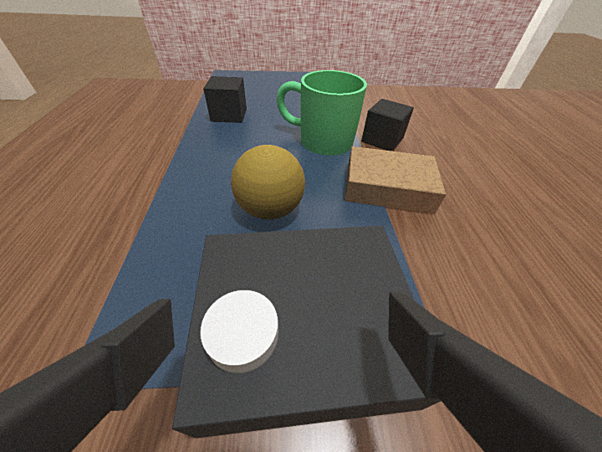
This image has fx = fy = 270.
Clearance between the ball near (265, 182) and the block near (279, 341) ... 33 mm
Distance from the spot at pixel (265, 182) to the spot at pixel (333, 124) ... 141 mm
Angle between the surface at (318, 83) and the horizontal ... 90°
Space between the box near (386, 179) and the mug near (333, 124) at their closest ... 24 mm
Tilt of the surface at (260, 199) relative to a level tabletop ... 76°
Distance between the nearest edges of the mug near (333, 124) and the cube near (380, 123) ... 9 mm
